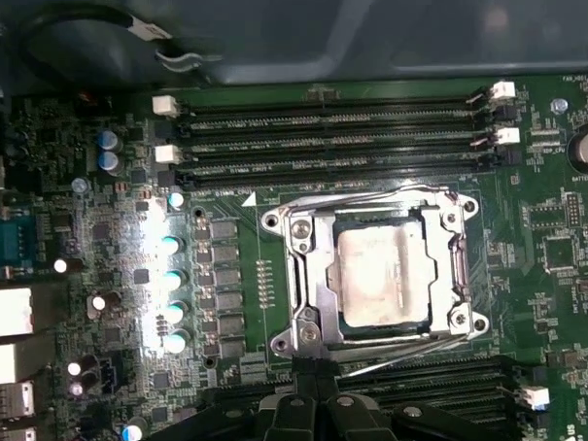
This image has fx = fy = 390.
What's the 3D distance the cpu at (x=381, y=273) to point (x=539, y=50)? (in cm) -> 12.2 cm
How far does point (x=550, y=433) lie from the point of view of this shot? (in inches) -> 7.3 in
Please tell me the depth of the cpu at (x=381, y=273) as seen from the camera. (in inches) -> 6.8 in
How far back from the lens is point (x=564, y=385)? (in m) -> 0.186 m
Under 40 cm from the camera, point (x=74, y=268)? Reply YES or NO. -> YES
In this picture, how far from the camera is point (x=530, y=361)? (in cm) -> 18.5 cm
